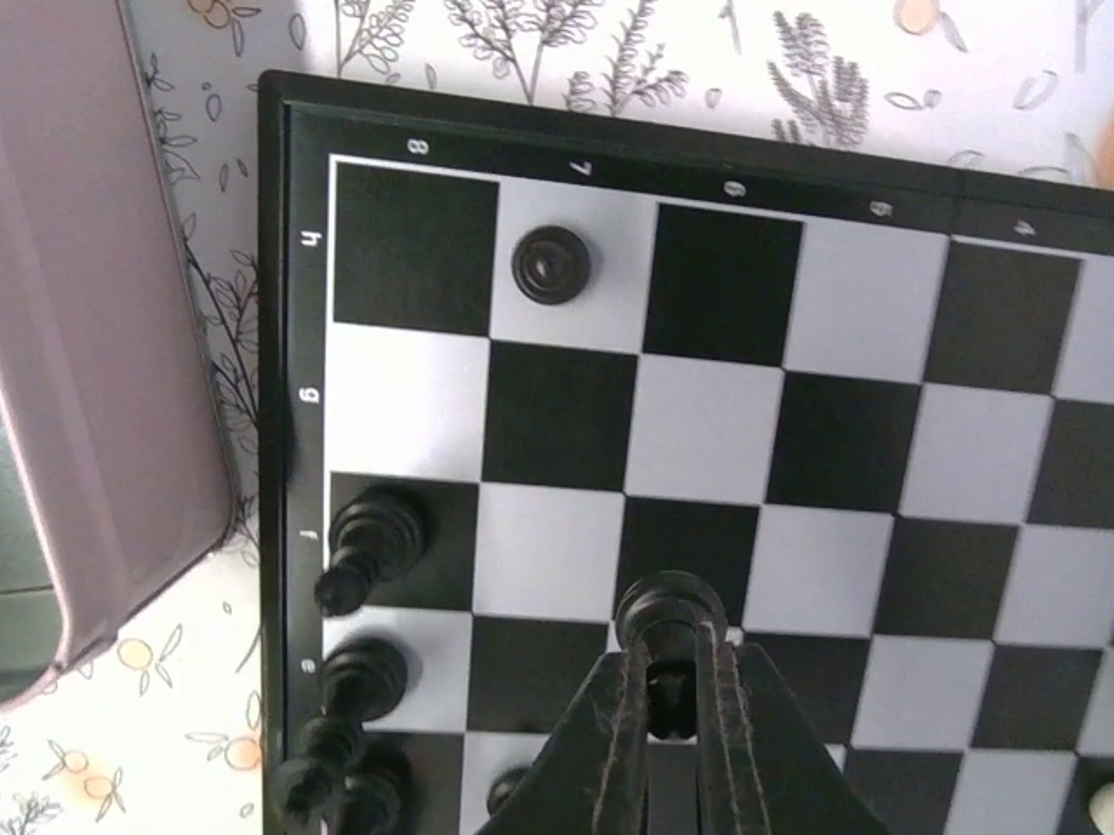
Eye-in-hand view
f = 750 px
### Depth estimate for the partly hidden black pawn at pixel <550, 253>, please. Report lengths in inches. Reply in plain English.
From the viewpoint of this photo, the partly hidden black pawn at pixel <550, 253> is 5.7 in away.

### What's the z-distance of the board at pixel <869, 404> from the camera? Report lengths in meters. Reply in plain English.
Looking through the camera, the board at pixel <869, 404> is about 0.168 m away.

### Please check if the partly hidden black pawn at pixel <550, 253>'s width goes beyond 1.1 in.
No

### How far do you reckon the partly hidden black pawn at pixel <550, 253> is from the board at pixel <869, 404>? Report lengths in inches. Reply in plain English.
The segment joining the partly hidden black pawn at pixel <550, 253> and the board at pixel <869, 404> has a length of 3.0 in.

